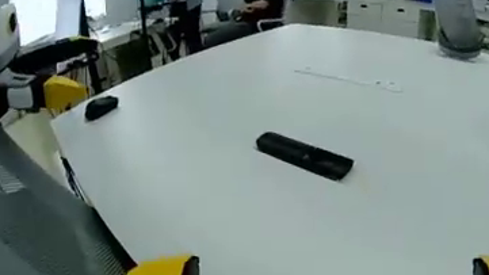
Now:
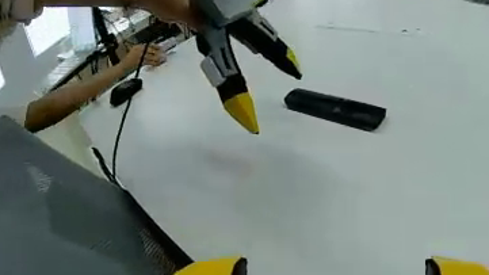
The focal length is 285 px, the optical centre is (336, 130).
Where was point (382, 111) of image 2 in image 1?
[350, 162]
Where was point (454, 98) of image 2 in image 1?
[420, 153]
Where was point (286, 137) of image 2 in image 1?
[255, 178]
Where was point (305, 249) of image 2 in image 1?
out of view
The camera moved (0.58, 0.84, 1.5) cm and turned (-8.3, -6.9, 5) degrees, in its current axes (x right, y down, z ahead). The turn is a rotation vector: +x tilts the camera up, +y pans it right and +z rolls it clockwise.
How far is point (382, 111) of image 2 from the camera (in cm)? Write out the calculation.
Same point in image 1: (350, 162)
Lens distortion: small
With the camera's turn undone = (350, 162) rotated by (8.3, 6.9, -5) degrees = (386, 118)
Disparity in y = 118 - 111 = 7 px, too small to triangulate
Estimated depth ≈ 36.4 cm
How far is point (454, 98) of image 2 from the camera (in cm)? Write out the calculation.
Same point in image 1: (420, 153)
Lens distortion: too large to triangulate
Estimated depth ≈ 39.1 cm
